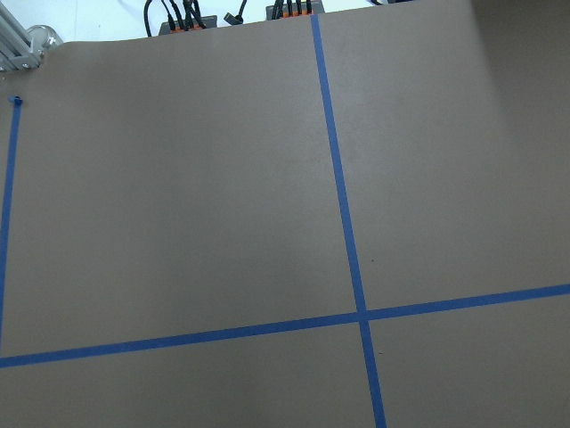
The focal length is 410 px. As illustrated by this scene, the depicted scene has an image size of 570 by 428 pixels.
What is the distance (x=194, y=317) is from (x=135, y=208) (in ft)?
0.49

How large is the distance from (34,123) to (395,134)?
45.8 cm

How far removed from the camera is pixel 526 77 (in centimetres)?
51.5

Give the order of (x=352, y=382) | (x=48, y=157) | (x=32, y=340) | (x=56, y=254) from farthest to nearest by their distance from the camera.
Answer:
(x=48, y=157) > (x=56, y=254) > (x=32, y=340) > (x=352, y=382)

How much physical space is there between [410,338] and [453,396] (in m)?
0.07

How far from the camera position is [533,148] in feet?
1.59

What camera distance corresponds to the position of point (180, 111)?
523mm

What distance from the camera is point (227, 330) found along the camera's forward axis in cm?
43.6

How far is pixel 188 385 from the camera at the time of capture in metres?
0.42

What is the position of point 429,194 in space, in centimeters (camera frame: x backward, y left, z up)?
(-47.2, -16.5, 2.1)

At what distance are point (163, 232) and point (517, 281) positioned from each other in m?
0.39

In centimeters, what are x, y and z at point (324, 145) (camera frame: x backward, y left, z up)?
(-49.8, -4.7, 8.1)

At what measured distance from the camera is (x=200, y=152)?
50.3 centimetres

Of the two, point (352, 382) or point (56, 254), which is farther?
point (56, 254)

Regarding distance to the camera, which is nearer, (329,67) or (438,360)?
(438,360)

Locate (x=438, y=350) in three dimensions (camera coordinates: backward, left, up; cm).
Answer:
(-41.9, -15.5, -14.1)

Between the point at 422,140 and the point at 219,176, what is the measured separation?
247 mm

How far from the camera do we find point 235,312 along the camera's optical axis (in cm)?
44.1

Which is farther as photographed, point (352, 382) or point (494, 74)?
point (494, 74)

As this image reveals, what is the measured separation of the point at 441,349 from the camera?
0.42m

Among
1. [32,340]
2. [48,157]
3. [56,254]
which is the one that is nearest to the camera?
[32,340]

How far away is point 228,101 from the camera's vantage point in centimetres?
52.4

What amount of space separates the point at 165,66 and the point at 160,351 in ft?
1.18
